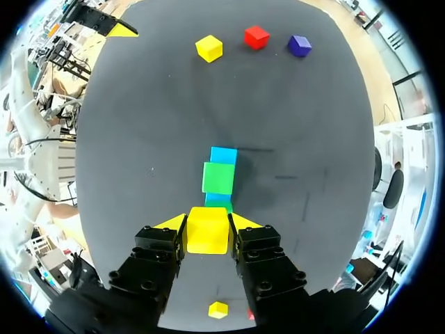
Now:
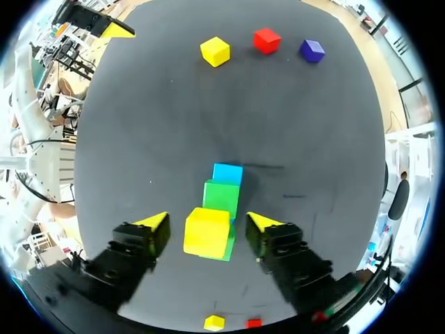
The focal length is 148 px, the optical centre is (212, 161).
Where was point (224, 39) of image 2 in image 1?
[217, 37]
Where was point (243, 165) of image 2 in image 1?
[237, 148]
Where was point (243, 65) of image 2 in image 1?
[234, 60]
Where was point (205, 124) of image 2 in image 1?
[201, 114]
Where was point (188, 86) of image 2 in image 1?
[184, 80]
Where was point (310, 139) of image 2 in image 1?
[298, 125]
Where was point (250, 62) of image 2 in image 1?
[241, 58]
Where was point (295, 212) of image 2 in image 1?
[288, 192]
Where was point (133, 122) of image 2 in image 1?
[134, 114]
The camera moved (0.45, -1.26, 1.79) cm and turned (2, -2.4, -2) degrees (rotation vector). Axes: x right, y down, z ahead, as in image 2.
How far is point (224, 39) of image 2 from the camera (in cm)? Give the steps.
In image 1: (217, 37)
Lens distortion: too large to triangulate
Depth ≈ 18.2 cm
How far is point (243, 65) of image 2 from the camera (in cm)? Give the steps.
In image 1: (234, 60)
Lens distortion: too large to triangulate
Depth ≈ 17.8 cm
